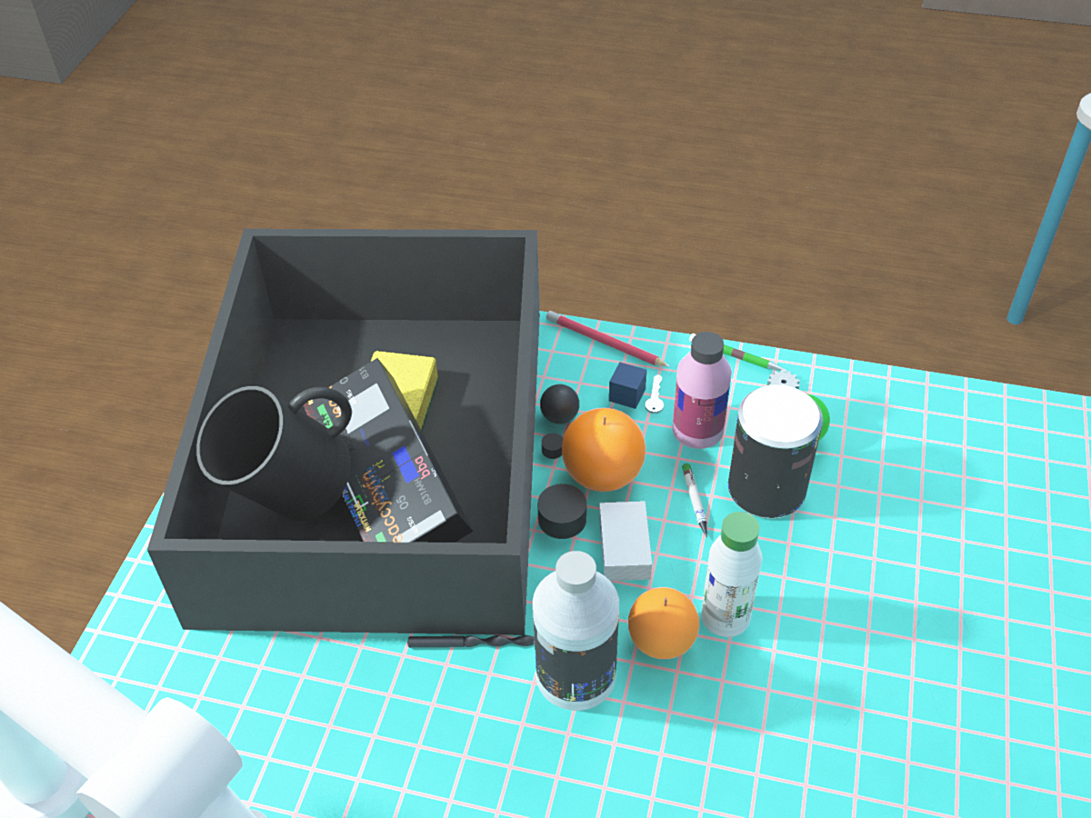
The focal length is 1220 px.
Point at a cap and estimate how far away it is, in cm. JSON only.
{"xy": [562, 511], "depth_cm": 111.3}
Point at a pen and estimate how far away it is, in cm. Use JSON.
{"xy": [748, 357], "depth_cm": 126.3}
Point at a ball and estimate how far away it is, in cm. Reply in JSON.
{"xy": [559, 404], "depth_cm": 118.8}
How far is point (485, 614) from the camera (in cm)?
103.3
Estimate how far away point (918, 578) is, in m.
1.087
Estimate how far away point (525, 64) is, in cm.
283.2
